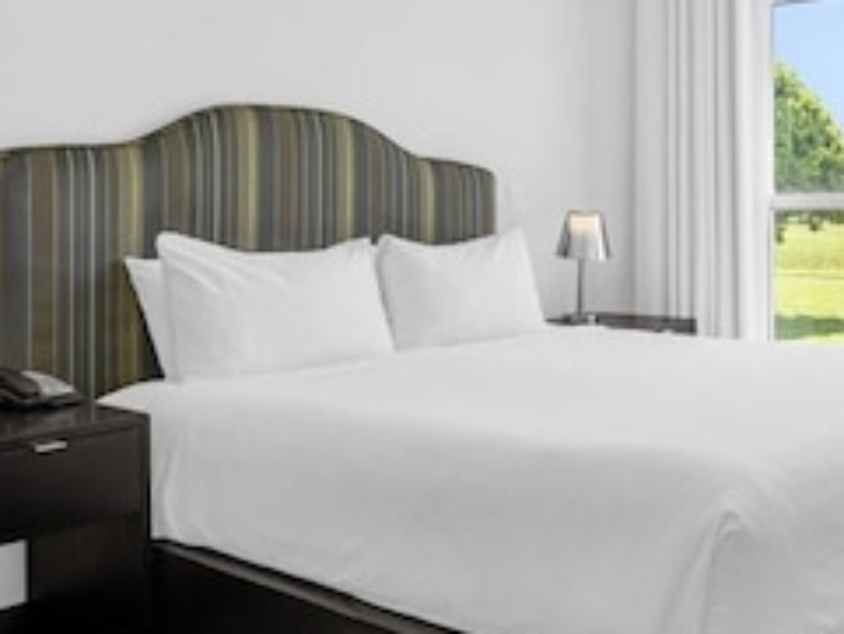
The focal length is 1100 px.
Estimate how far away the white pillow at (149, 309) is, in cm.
299.2
